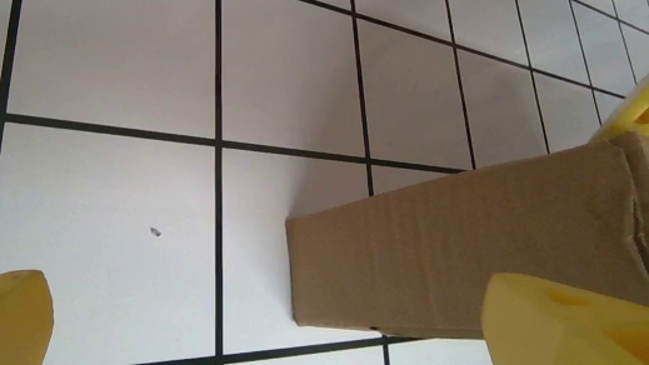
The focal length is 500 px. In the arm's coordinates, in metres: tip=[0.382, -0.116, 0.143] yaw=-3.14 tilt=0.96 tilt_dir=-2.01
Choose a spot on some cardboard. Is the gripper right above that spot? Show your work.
Cardboard: at (400, 263)
Where the gripper would land: (93, 303)
Error right in the image ≈ 0.093 m
Error up in the image ≈ 0.015 m
Image right, in the arm's axes = (cos(yaw), sin(yaw)) = (cos(-3.14), sin(-3.14)) = (-1.000, -0.002)
Image up, in the arm's axes = (-sin(yaw), cos(yaw)) = (0.002, -1.000)
Move = error right × image right + error up × image up = 0.093 × (-1.000, -0.002) + 0.015 × (0.002, -1.000) = (-0.093, -0.015) m
Goal = tip + move = (0.382, -0.116) + (-0.093, -0.015) = (0.289, -0.131) m
Distance to move = √((-0.093)² + (-0.015)²) = 0.094 m
Lined up (within 0.02 m)? 0.094 ≥ 0.02, so no
